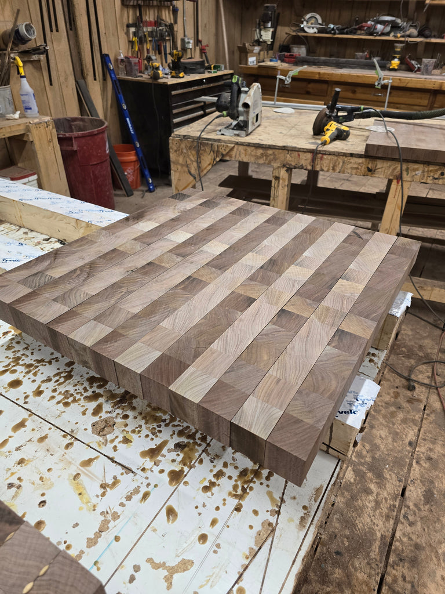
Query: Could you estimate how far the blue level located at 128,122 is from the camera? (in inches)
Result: Approximately 163.7 inches.
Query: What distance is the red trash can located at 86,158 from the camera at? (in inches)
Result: About 135.6 inches from the camera.
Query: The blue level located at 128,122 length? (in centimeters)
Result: It's about 115.8 centimeters long.
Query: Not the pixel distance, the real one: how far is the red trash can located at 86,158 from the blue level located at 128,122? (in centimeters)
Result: About 87.0 centimeters apart.
